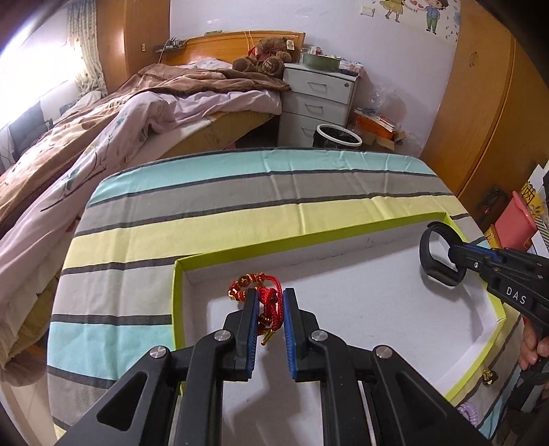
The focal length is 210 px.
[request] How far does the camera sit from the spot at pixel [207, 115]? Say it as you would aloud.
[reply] sixty-nine centimetres
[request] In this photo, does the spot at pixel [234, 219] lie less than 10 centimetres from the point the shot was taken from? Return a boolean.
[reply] false
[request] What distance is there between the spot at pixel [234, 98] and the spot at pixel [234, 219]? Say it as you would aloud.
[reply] seventy-nine centimetres
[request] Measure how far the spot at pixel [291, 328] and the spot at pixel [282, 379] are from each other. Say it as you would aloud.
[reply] six centimetres
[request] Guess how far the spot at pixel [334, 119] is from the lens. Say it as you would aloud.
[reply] one hundred centimetres
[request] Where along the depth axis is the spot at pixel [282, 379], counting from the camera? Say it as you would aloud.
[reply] eleven centimetres
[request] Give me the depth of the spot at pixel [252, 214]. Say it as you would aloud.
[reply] twenty centimetres
